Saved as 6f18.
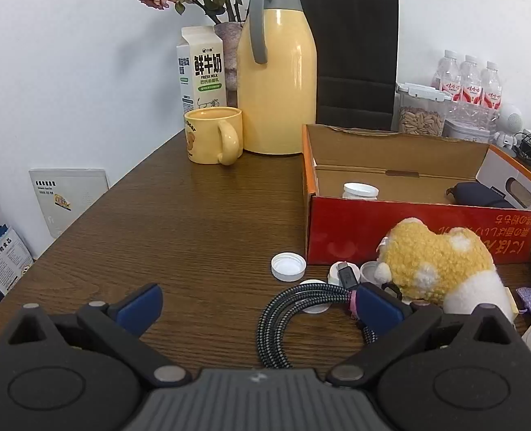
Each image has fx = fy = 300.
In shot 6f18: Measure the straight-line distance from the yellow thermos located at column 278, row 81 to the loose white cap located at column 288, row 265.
313mm
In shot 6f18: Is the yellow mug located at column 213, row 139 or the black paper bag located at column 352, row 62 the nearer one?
the yellow mug
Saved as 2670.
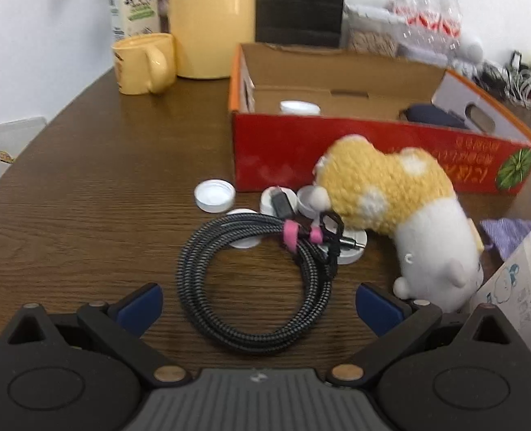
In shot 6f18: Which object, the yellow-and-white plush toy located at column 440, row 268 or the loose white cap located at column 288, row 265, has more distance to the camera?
the loose white cap
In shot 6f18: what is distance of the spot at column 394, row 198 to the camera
385mm
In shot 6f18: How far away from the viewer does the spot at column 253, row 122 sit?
490mm
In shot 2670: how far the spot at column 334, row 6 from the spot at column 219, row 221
505mm
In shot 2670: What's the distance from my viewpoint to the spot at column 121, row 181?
253mm
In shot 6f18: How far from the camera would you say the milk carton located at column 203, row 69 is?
521mm
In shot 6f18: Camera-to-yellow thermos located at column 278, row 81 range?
445mm
